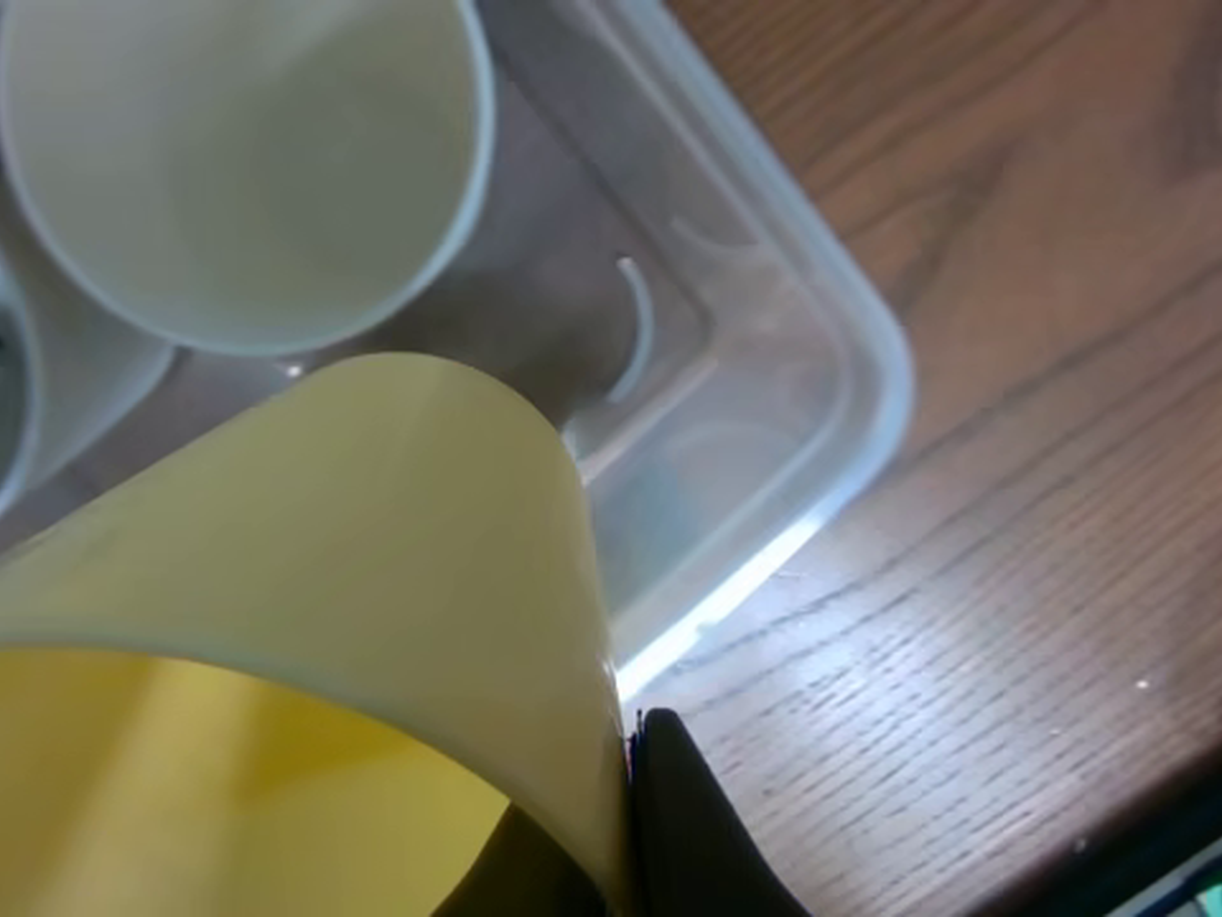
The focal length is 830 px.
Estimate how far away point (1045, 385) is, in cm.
23.5
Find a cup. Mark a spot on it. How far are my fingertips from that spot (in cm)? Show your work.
Where the fingertips would meet: at (593, 753), depth ≈ 9.5 cm
Cup: at (248, 141), depth ≈ 14.4 cm
Ahead = object depth − fingertip depth = 14.4 − 9.5 = 4.9 cm
Right of the fingertips ≈ -6.1 cm
Down from the fingertips ≈ -9.0 cm
Distance = √(ahead² + right² + down²) = √(4.9² + (-6.1)² + (-9.0)²) = 11.9 cm
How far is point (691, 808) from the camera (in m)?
0.069
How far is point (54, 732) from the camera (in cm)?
10.2
